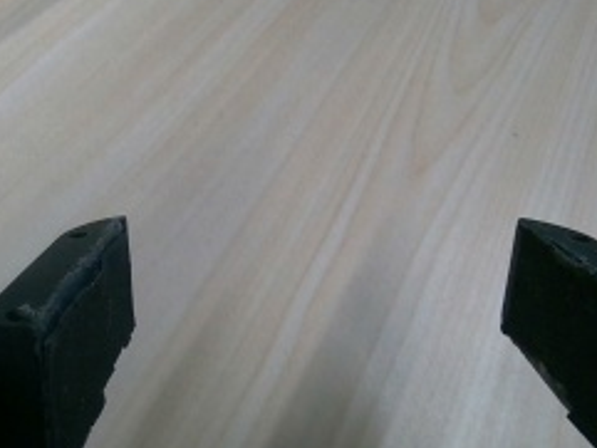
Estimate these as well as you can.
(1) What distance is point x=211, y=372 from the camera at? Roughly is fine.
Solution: About 0.13 m.
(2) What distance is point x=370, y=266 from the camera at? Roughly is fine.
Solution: About 0.15 m.
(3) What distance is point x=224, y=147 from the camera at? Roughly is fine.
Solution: About 0.16 m.
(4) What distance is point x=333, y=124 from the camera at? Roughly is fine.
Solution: About 0.17 m.
